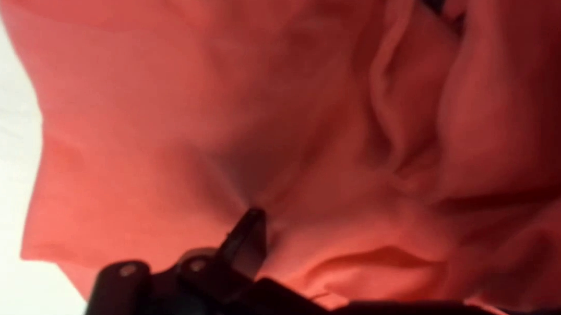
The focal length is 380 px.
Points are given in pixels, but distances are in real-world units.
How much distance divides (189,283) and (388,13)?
0.104 meters

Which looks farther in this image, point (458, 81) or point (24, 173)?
point (24, 173)

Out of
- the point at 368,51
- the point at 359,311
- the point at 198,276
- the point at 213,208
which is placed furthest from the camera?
the point at 213,208

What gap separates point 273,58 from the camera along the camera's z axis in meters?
0.134

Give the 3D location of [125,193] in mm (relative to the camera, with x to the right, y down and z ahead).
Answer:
(-68, 16, 168)

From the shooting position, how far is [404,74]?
0.130m

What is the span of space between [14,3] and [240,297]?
0.125 meters

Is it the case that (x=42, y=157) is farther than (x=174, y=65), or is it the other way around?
(x=42, y=157)

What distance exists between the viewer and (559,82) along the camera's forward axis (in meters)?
0.120

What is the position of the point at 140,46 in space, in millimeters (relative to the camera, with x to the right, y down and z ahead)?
(-50, -39, 138)

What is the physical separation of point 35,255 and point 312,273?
137mm

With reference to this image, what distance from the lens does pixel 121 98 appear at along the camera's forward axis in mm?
148

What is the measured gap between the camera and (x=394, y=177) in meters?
0.141

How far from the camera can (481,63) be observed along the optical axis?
0.394ft

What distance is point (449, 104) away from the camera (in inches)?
5.03

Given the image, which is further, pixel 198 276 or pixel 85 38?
pixel 85 38

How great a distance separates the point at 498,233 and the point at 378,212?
41 millimetres

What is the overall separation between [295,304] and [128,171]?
4.18 inches

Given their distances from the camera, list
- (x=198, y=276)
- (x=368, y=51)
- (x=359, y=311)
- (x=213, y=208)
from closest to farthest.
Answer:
(x=359, y=311) < (x=198, y=276) < (x=368, y=51) < (x=213, y=208)

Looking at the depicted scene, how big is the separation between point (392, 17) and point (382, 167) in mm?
52

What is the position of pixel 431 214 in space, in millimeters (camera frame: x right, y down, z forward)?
(56, 21, 140)

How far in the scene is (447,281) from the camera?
0.143 metres

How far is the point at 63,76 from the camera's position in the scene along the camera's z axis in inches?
5.72
